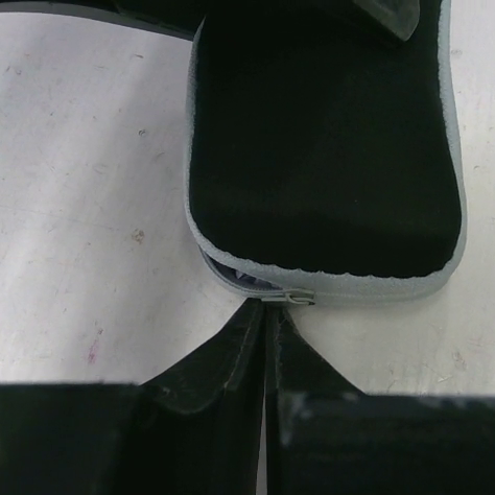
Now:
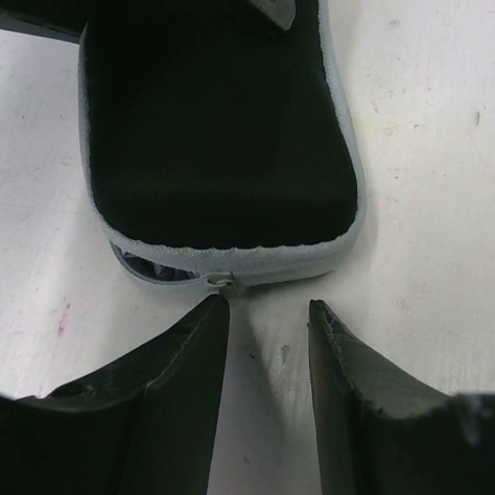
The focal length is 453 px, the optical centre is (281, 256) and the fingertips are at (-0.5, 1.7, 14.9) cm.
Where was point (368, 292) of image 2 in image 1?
[423, 340]
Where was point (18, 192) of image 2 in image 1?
[45, 199]
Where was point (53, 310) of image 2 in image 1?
[83, 335]
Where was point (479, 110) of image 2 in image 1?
out of view
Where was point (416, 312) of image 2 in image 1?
[471, 366]
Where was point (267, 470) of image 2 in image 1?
out of view
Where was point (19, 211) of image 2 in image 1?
[46, 220]
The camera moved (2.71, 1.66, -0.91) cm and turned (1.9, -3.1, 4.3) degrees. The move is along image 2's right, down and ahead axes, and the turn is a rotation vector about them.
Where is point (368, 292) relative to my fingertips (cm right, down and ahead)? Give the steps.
Match in image 1: (423, 340)
Lens distortion: small
Without the rotation = (423, 340) rotated by (-1.9, 3.1, -4.3) degrees = (458, 345)
Parallax in x = 458 − 368 = 90 px
Pixels from centre = 458 − 281 = 177 px
Depth = (focal length × move right − pixels from centre × move ahead) ÷ parallax = (453 × 2.71 − 177 × (-0.91)) ÷ 90 = (1227.63 − (-161.07)) ÷ 90 = 1388.7 ÷ 90 = 15.4 cm
Right of the camera = (x − centre x) × depth ÷ focal length = (368 − 281) × 15.4 ÷ 453 = 3.0 cm
Down from the camera = (y − centre y) × depth ÷ focal length = (292 − 256) × 15.4 ÷ 453 = 1.2 cm
From the fingertips = (right, down, depth) − fingertips = (3.0, 1.2, 15.4) − (-0.5, 1.7, 14.9) = (3.5, -0.5, 0.5) cm
Between the fingers? maybe
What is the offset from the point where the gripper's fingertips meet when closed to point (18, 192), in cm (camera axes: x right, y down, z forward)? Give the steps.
Match in image 1: (45, 199)
Lens distortion: small
Without the rotation = (45, 199) rotated by (-1.9, 3.1, -4.3) degrees = (73, 232)
Parallax in x = 73 − 18 = 55 px
Pixels from centre = 73 − 281 = -208 px
Depth = (focal length × move right − pixels from centre × move ahead) ÷ parallax = (453 × 2.71 − (-208) × (-0.91)) ÷ 55 = (1227.63 − 189.28) ÷ 55 = 1038.35 ÷ 55 = 18.9 cm
Right of the camera = (x − centre x) × depth ÷ focal length = (18 − 281) × 18.9 ÷ 453 = -11.0 cm
Down from the camera = (y − centre y) × depth ÷ focal length = (192 − 256) × 18.9 ÷ 453 = -2.7 cm
From the fingertips = (right, down, depth) − fingertips = (-11.0, -2.7, 18.9) − (-0.5, 1.7, 14.9) = (-10.5, -4.4, 4.0) cm
Between the fingers? no
